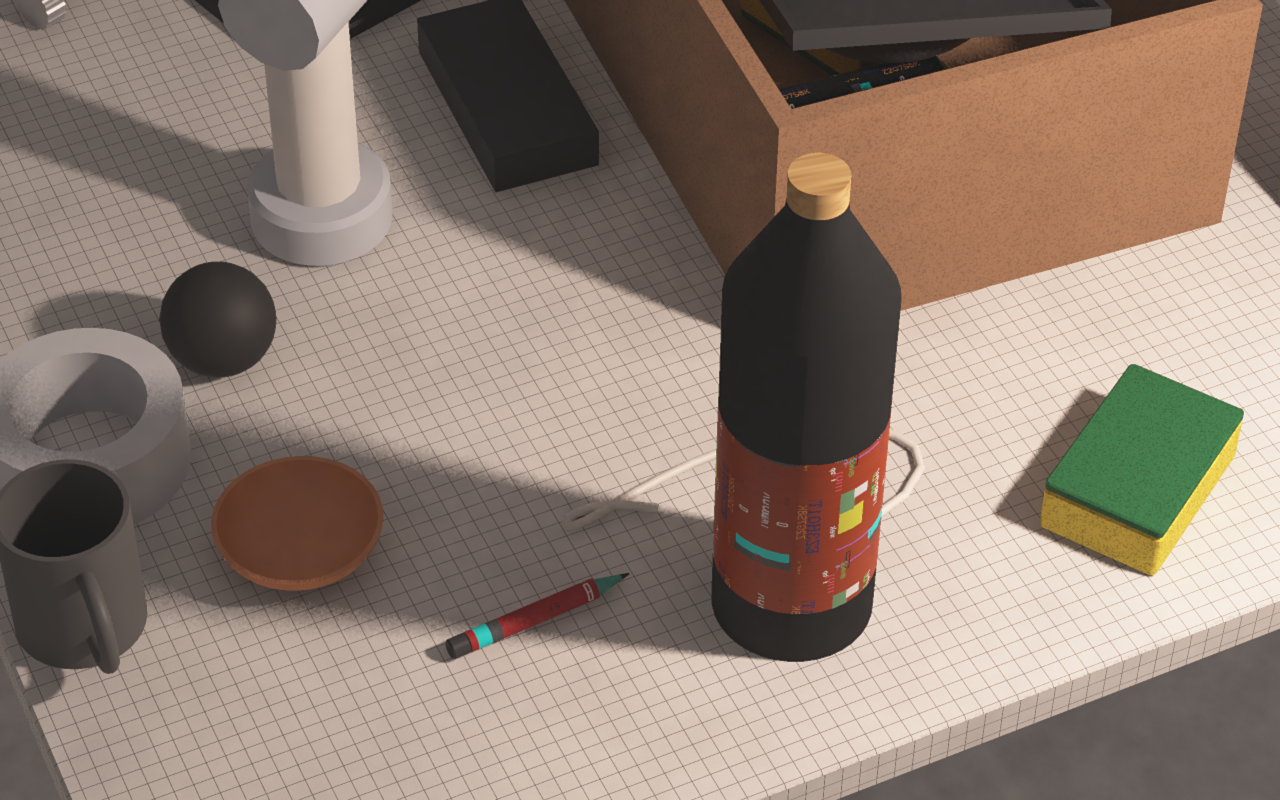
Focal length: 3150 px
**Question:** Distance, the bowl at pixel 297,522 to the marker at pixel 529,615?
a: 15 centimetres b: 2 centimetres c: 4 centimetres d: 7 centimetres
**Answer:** a: 15 centimetres

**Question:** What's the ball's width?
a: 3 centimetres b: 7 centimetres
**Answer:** b: 7 centimetres

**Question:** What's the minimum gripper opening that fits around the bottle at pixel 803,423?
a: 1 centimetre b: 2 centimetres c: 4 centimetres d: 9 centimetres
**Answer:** d: 9 centimetres

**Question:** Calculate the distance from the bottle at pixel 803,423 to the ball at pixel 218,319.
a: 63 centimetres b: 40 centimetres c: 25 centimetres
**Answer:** b: 40 centimetres

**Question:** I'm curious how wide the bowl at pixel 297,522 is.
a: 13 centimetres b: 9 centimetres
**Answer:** b: 9 centimetres

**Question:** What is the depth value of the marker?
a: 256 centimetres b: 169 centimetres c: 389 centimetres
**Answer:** b: 169 centimetres

